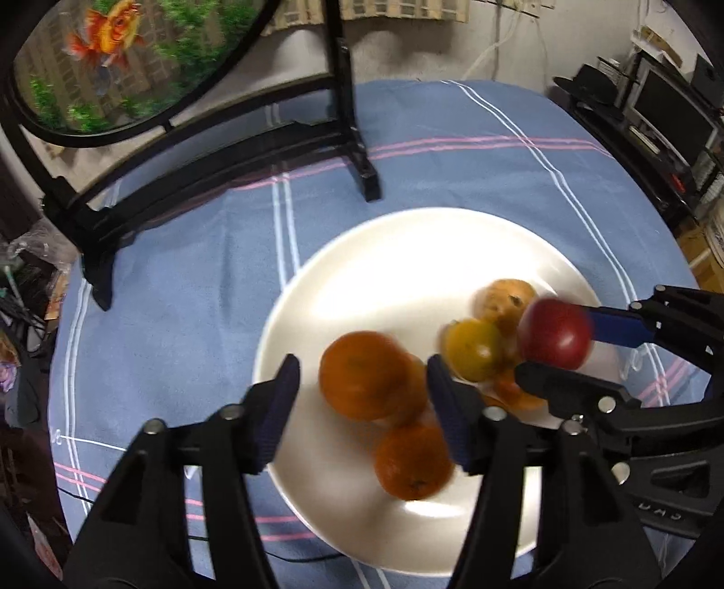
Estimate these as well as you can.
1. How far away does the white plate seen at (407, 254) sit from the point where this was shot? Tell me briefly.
About 20.3 centimetres.
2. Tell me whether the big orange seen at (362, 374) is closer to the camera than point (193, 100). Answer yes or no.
yes
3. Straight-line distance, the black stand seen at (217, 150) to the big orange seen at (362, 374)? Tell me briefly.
About 25.7 centimetres apart.
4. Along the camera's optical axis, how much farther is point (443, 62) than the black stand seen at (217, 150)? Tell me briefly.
Something like 46.5 centimetres.
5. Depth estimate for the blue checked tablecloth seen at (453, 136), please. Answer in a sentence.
It's roughly 28.5 centimetres from the lens.
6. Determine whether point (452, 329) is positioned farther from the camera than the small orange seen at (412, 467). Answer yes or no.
yes
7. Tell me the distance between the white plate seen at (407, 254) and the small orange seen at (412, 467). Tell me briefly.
Just about 14.4 centimetres.
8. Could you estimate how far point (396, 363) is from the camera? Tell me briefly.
Roughly 11.5 centimetres from the viewpoint.
